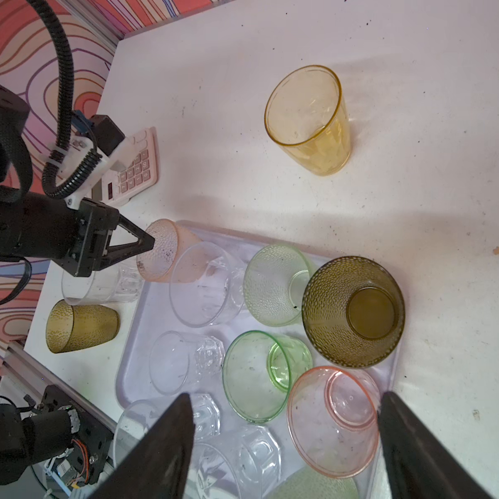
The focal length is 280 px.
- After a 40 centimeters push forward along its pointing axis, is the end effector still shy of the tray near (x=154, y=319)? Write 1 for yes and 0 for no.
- 0
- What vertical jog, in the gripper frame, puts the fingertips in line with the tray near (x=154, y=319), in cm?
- Down by 19.9 centimeters.
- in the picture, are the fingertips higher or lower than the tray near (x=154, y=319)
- Lower.
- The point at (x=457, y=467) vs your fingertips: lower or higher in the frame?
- Lower.
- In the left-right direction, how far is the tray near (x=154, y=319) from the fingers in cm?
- Left by 19.3 centimeters.
